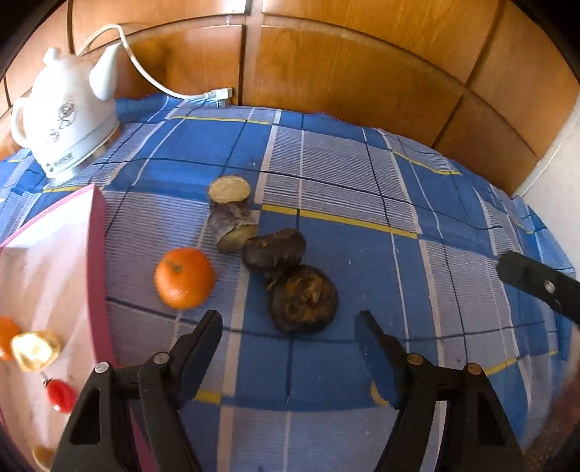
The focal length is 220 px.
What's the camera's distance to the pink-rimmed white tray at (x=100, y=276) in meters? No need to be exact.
0.12 metres
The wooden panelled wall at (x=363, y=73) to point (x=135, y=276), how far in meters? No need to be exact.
0.41 metres
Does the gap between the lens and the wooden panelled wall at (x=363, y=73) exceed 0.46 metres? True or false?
false
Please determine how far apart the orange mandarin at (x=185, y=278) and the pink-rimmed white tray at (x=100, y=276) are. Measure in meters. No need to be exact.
0.08 metres
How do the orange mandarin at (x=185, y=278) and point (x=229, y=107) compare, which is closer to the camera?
the orange mandarin at (x=185, y=278)
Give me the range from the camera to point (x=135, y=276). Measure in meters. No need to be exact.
0.14 metres
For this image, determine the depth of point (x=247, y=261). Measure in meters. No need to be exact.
0.14 metres
